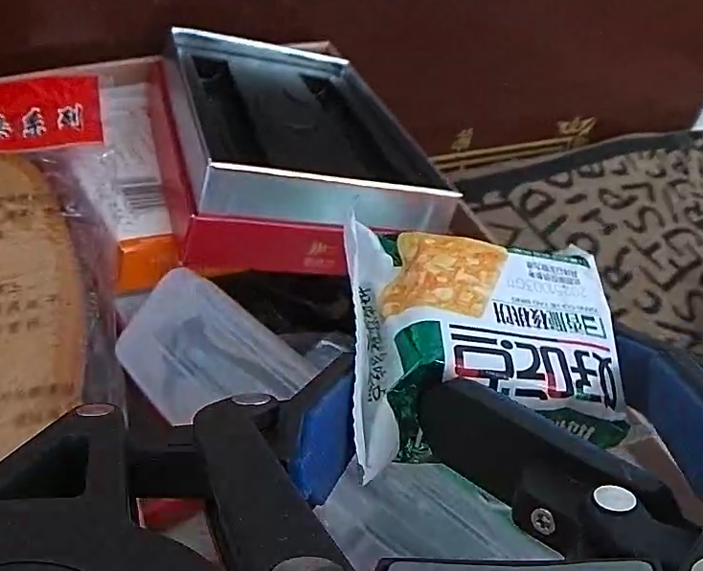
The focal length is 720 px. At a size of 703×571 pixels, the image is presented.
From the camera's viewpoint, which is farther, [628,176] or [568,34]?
[628,176]

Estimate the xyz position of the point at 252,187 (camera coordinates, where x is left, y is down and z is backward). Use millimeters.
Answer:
(32, -31, -227)

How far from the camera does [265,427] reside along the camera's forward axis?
107 mm

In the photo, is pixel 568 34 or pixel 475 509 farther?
pixel 568 34

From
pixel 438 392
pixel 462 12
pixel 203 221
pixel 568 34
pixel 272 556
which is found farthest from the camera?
pixel 568 34

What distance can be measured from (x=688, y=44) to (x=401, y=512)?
0.53 m

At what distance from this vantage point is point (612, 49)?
49.8 cm

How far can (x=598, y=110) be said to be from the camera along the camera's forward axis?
0.55m

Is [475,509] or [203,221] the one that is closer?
[475,509]

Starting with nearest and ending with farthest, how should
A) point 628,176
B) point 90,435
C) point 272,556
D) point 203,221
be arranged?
point 272,556, point 90,435, point 203,221, point 628,176

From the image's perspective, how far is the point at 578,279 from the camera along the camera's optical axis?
15.3cm

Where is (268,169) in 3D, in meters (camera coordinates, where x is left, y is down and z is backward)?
(0.027, -0.037, -0.228)

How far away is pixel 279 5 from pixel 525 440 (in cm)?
29.5

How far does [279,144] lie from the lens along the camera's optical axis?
0.26 metres

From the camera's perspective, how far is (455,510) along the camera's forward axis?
179 millimetres

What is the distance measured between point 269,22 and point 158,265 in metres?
0.17

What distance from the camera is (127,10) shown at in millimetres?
303

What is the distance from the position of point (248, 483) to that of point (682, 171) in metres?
0.59

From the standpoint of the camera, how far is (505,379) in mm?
137

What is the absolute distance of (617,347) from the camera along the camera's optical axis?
0.14m

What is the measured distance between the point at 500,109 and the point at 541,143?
0.241ft

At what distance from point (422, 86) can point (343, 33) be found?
0.08m

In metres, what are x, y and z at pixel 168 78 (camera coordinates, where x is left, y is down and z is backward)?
(0.082, -0.086, -0.295)
